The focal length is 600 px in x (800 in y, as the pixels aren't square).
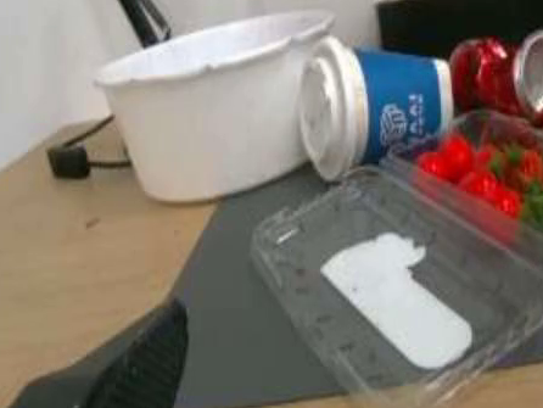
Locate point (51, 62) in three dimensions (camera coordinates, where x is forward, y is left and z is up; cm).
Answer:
(89.7, 29.6, 14.4)

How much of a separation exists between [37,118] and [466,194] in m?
0.75

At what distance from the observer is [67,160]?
67.6cm

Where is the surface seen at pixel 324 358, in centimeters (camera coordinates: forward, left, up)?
(27.9, -2.6, -5.6)

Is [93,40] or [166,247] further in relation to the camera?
[93,40]

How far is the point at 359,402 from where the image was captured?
0.816 feet

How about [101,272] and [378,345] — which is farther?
[101,272]

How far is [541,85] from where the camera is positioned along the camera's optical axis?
425 millimetres

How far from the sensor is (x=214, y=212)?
19.22 inches

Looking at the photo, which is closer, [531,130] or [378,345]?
[378,345]

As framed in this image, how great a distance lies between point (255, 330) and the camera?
32.4 cm

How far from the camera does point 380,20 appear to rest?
0.70 m

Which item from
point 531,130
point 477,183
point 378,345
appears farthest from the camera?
point 531,130

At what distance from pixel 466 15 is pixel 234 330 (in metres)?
0.48

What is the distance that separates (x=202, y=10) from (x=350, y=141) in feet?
1.46

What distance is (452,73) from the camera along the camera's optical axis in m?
0.52

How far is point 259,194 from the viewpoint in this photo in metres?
0.50

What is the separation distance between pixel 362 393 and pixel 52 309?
0.24m

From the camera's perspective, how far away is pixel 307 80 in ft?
1.56

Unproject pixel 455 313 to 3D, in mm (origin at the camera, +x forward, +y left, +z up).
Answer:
(277, -91, -41)

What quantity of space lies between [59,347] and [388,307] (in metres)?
0.20

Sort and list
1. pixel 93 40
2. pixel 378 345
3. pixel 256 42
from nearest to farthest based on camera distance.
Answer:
1. pixel 378 345
2. pixel 256 42
3. pixel 93 40
